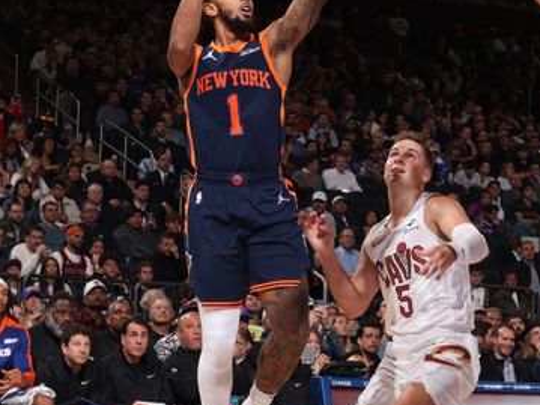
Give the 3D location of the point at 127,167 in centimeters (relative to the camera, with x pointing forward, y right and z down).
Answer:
(1898, -192, -47)

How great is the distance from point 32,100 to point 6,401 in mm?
11089

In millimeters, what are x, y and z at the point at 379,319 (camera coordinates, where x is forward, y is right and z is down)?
(13327, 1045, 1116)

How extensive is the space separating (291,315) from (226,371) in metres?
0.43

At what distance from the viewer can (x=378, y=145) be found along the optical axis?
1982cm

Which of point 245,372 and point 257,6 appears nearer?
point 245,372

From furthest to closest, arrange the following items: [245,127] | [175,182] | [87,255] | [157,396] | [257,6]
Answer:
[257,6]
[175,182]
[87,255]
[157,396]
[245,127]

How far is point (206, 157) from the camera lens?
6.96 meters

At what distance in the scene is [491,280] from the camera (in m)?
16.4

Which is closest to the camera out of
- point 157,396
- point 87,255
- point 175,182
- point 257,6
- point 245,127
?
point 245,127

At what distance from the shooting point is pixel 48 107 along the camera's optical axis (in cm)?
2083

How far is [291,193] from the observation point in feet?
23.1

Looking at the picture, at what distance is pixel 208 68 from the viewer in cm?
704

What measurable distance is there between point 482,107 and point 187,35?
18.2 metres

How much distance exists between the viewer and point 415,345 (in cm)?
636

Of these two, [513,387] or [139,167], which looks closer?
[513,387]

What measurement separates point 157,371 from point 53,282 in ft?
9.15

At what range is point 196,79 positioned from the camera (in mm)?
7036

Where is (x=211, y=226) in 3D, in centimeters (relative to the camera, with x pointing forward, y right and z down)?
(689, -29, 12)

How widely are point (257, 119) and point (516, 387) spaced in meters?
5.52

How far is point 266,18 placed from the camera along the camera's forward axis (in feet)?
83.7

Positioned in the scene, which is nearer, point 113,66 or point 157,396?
point 157,396

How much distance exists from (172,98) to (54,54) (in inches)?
75.5
